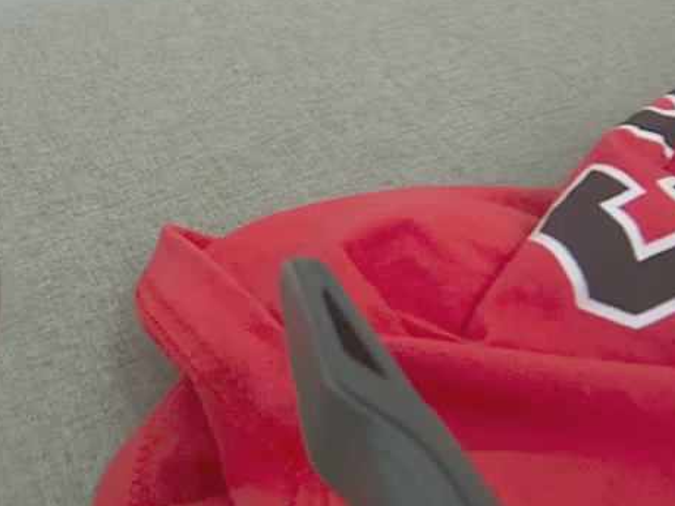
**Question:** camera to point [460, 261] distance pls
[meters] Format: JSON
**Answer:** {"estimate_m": 0.163}

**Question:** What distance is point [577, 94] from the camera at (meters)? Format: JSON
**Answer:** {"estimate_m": 0.275}

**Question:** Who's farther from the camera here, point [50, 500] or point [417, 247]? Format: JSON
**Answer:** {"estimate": "point [417, 247]"}

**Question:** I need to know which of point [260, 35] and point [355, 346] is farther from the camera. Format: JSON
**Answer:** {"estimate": "point [260, 35]"}

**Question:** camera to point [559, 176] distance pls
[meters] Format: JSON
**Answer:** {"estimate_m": 0.243}

